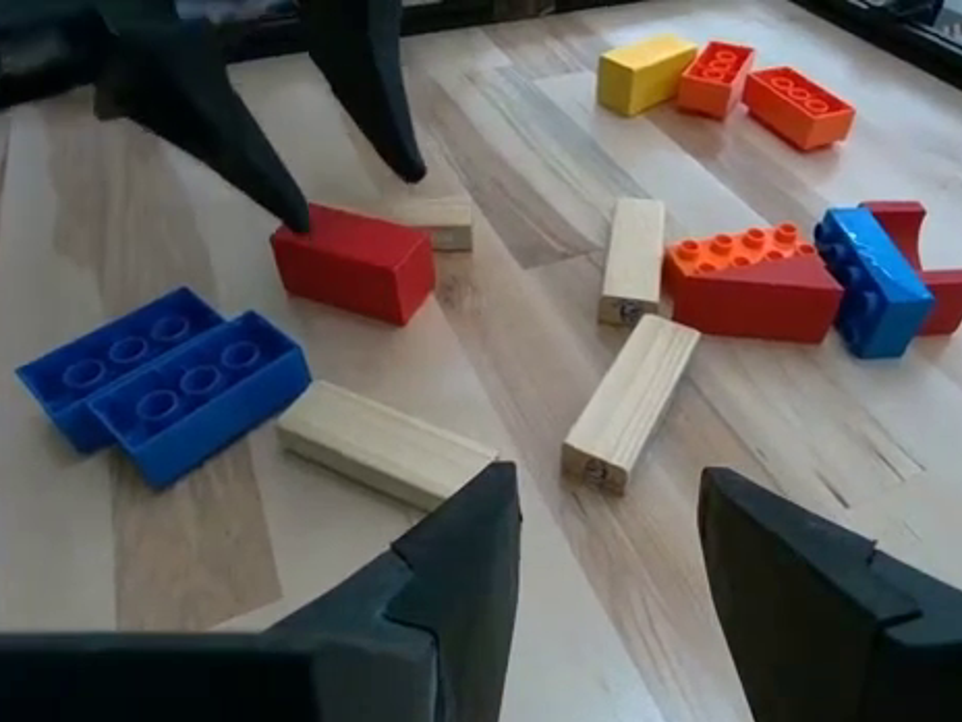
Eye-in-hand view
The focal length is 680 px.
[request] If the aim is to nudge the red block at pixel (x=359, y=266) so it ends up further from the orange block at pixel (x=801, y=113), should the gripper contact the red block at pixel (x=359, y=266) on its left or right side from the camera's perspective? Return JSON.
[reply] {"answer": "right"}
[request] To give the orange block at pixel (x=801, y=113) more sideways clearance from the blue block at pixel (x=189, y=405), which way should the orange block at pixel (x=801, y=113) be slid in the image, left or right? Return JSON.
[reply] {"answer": "right"}
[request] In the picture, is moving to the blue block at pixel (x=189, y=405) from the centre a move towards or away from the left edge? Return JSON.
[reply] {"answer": "towards"}
